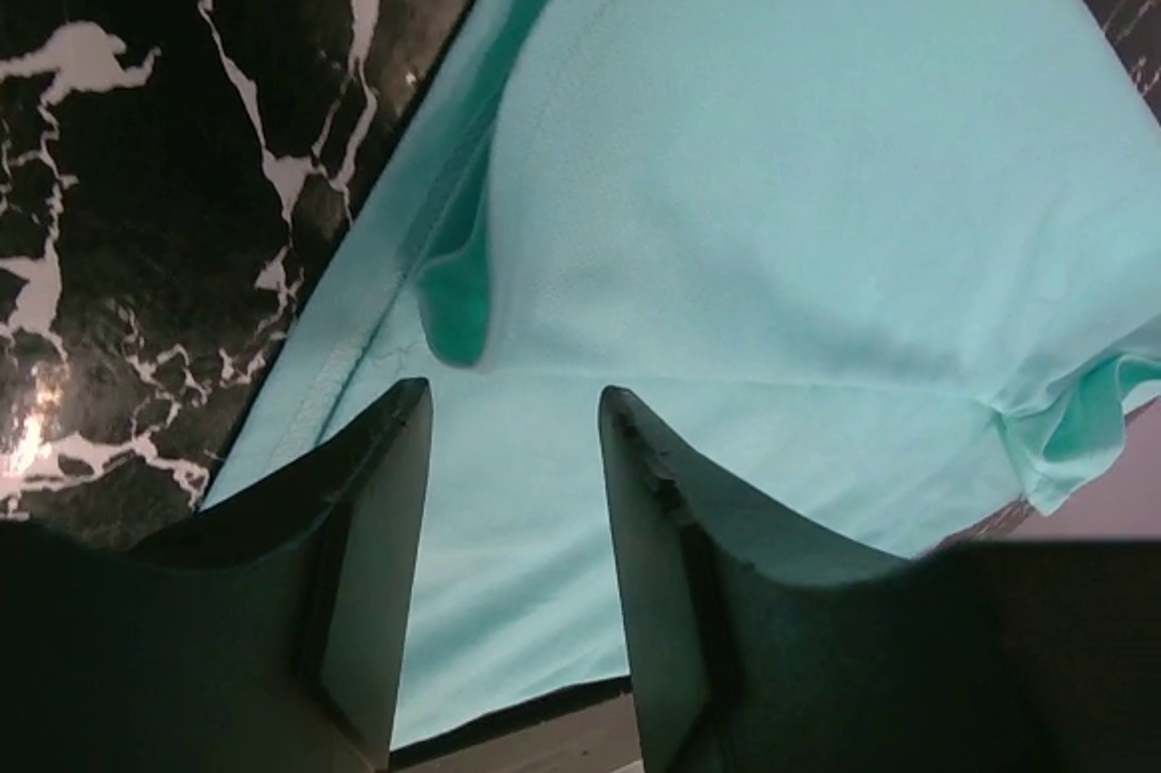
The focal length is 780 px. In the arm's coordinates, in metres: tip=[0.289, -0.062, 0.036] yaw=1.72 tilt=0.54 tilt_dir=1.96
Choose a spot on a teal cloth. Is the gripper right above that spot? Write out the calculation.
Teal cloth: pixel (808, 178)
Spot straight below the gripper: (480, 355)
Gap right in the image ≈ 0.098 m
Gap up in the image ≈ 0.006 m
Image right, in the arm's axes = (cos(yaw), sin(yaw)) = (cos(1.72), sin(1.72)) = (-0.149, 0.989)
Image up, in the arm's axes = (-sin(yaw), cos(yaw)) = (-0.989, -0.149)
Move = gap right · image right + gap up · image up = 0.098 · (-0.149, 0.989) + 0.006 · (-0.989, -0.149) = (-0.021, 0.096) m
New position = tip + move = (0.289, -0.062) + (-0.021, 0.096) = (0.268, 0.034) m
Length of the move = √((-0.021)² + 0.096²) = 0.098 m
Lined up (within 0.02 m)? 0.098 ≥ 0.02, so no
